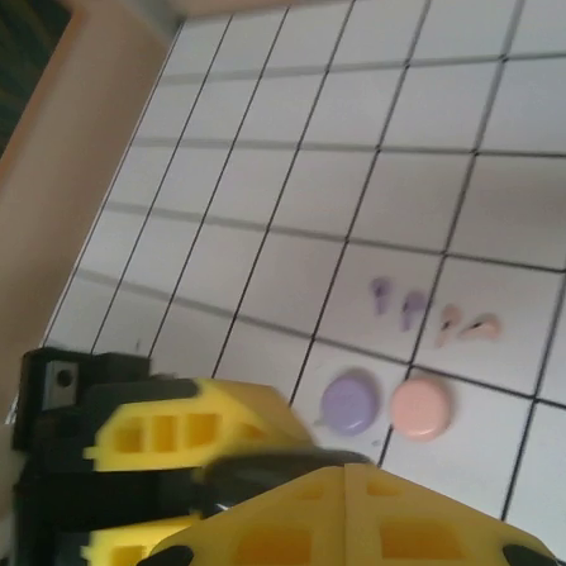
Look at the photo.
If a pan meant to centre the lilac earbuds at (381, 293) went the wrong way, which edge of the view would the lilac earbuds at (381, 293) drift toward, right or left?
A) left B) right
B
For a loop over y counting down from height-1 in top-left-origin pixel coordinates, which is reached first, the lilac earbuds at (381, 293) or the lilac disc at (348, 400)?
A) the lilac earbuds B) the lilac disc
B
